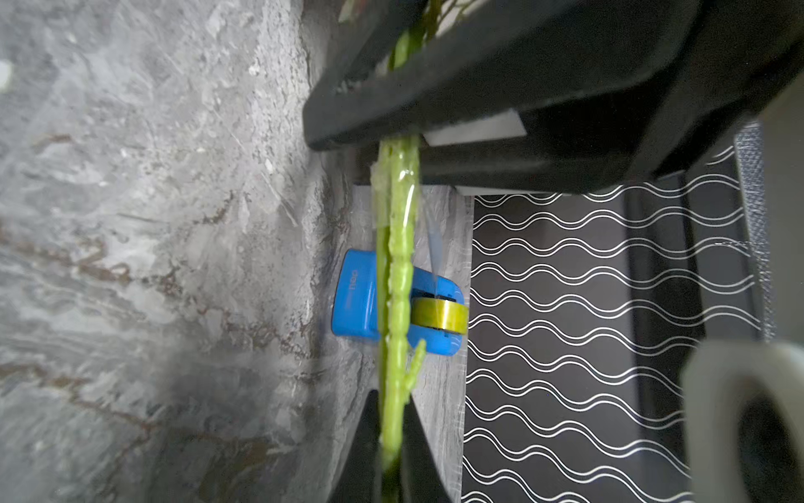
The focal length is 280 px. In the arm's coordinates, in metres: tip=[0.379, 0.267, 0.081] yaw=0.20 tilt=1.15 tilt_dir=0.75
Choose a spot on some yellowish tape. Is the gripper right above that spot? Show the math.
Yellowish tape: at (434, 313)
Going straight down, the gripper lands at: (257, 368)
Error right in the picture: about 0.103 m
Error up in the picture: about 0.011 m
Picture right, in the arm's axes = (cos(yaw), sin(yaw)) = (cos(0.20), sin(0.20)) = (0.980, 0.199)
Picture up, in the arm's axes = (-sin(yaw), cos(yaw)) = (-0.199, 0.980)
Move = error right * picture right + error up * picture up = 0.103 * (0.980, 0.199) + 0.011 * (-0.199, 0.980) = (0.099, 0.031) m
New position = tip + move = (0.379, 0.267) + (0.099, 0.031) = (0.478, 0.298) m
Distance to move = sqrt(0.099^2 + 0.031^2) = 0.104 m
Lined up (within 0.02 m)? 0.104 >= 0.02, so no
